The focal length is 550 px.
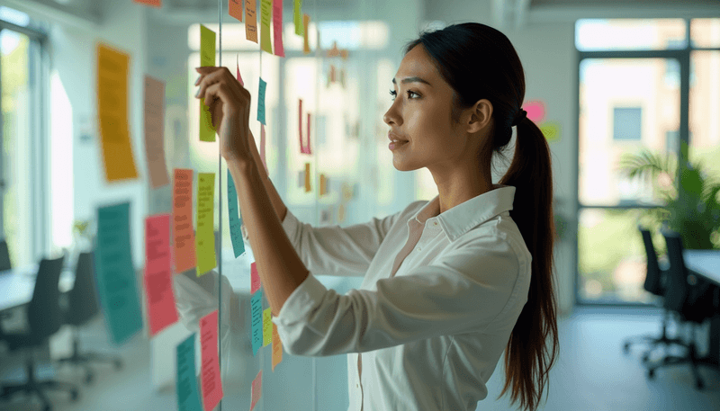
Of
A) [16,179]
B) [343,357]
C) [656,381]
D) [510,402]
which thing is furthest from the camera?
[656,381]

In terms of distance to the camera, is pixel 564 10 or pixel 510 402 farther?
pixel 564 10

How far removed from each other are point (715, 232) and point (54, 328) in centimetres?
617

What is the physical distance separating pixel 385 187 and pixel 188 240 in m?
3.86

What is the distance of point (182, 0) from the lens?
28.5 inches

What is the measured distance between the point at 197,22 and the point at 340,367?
1775 millimetres

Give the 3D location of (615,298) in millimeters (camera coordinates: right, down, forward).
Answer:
(2946, 1070, 6379)

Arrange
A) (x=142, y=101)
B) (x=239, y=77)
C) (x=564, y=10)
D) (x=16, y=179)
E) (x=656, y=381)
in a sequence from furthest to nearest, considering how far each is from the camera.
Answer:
(x=564, y=10)
(x=656, y=381)
(x=239, y=77)
(x=142, y=101)
(x=16, y=179)

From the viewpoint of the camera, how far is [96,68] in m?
0.53

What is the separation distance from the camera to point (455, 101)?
110 centimetres

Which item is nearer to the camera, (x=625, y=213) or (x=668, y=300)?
(x=668, y=300)

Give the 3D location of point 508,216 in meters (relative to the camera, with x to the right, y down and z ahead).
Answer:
(0.30, 0.02, 1.12)

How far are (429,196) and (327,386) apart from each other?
446 centimetres

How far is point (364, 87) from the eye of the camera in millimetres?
3350

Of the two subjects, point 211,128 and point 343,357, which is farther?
point 343,357

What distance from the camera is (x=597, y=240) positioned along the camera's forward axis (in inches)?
251

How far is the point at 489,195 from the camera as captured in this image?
1124 mm

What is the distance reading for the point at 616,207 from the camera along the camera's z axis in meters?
6.27

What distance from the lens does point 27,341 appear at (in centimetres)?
45

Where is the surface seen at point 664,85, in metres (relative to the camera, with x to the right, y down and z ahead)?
(3.48, -1.37, 6.30)

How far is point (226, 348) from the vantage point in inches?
38.3

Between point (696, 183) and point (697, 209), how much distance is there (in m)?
0.27

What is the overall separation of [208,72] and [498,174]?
82 centimetres
